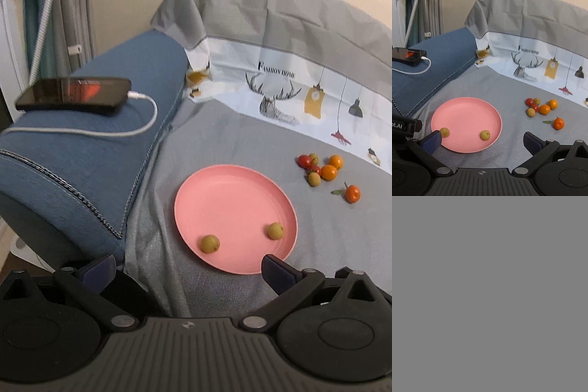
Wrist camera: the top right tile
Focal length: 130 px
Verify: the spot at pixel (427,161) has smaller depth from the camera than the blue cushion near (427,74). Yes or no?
Yes
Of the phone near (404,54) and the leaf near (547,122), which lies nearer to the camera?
The phone
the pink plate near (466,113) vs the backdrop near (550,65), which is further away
The backdrop
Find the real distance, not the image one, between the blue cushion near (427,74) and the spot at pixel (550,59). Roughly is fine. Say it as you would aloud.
Five hundred ninety-one millimetres
